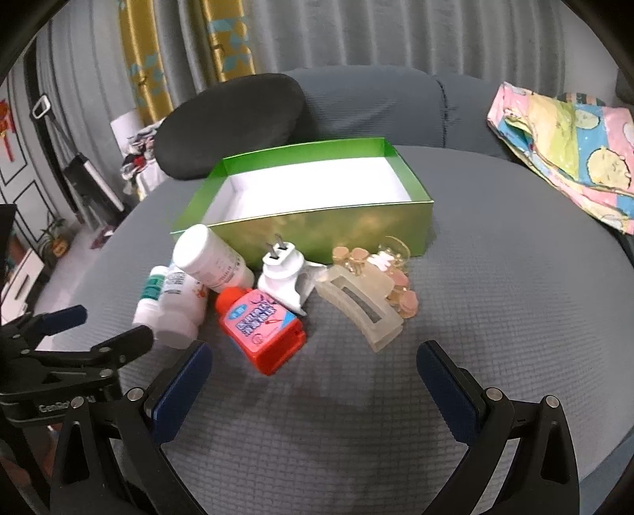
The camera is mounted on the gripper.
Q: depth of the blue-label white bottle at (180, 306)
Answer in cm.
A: Depth: 20 cm.
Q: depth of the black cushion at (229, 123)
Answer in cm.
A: Depth: 43 cm.
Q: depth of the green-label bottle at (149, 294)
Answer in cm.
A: Depth: 22 cm.
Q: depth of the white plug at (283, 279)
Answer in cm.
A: Depth: 20 cm.
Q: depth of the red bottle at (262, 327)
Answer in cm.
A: Depth: 18 cm.
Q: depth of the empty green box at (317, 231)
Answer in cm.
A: Depth: 23 cm.
